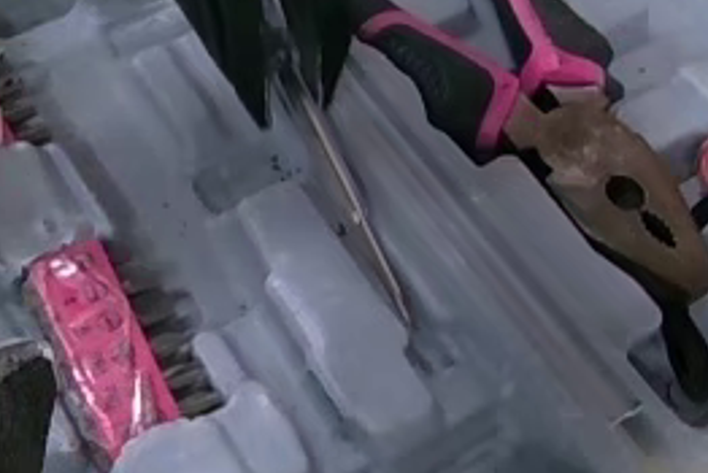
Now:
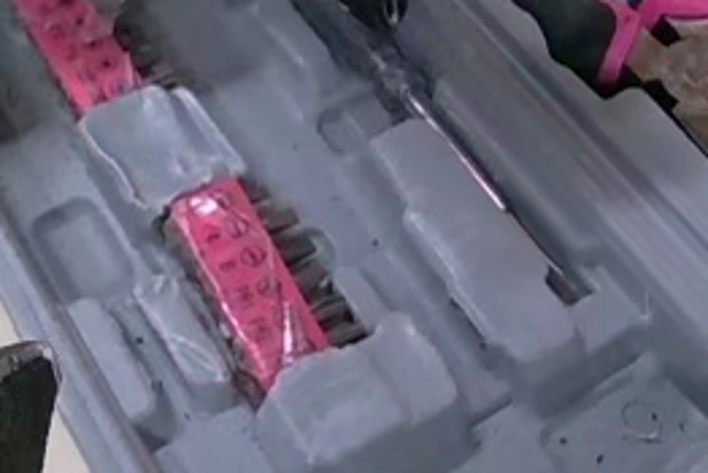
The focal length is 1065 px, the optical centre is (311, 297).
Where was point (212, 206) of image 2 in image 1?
[71, 269]
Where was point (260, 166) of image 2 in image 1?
[130, 227]
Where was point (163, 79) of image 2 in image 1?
[34, 135]
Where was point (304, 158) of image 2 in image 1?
[175, 220]
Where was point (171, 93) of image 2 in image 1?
[42, 149]
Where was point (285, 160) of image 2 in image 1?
[155, 222]
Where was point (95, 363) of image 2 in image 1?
out of view
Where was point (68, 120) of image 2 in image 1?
out of view
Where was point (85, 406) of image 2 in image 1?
out of view
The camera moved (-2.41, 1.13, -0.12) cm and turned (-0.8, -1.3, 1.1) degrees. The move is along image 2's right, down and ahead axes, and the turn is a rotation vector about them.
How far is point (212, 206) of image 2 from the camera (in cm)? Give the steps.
In image 1: (71, 269)
Lens distortion: small
Without the rotation = (71, 269) rotated by (0.8, 1.3, -1.1) degrees = (96, 259)
Disparity in x = 96 - 212 = -116 px
Pixels from centre = 96 - 311 = -215 px
Depth = (focal length · move right - pixels from centre · move ahead) / disparity = (1065 · (-2.41) - (-215) · (-0.12)) / (-116) = (-2566.65 - 25.8) / (-116) = -2592.45 / (-116) = 22.3 cm
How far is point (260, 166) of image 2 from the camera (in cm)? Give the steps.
In image 1: (130, 227)
Lens distortion: small
Without the rotation = (130, 227) rotated by (0.8, 1.3, -1.1) degrees = (153, 216)
Disparity in x = 153 - 260 = -107 px
Pixels from centre = 153 - 311 = -158 px
Depth = (focal length · move right - pixels from centre · move ahead) / disparity = (1065 · (-2.41) - (-158) · (-0.12)) / (-107) = (-2566.65 - 18.96) / (-107) = -2585.61 / (-107) = 24.2 cm
